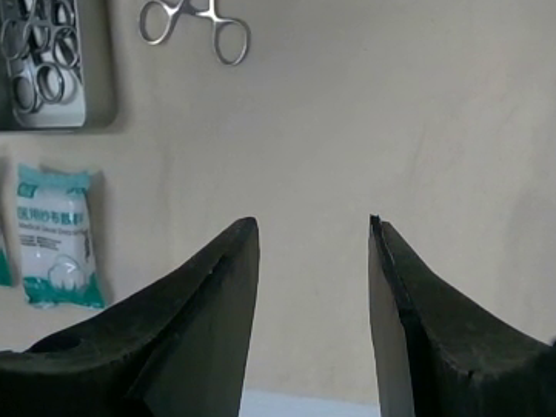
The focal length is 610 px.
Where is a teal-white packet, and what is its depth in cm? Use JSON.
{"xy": [51, 208], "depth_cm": 40.1}
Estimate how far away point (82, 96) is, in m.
0.403
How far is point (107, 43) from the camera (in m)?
0.391
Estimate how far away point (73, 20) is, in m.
0.391
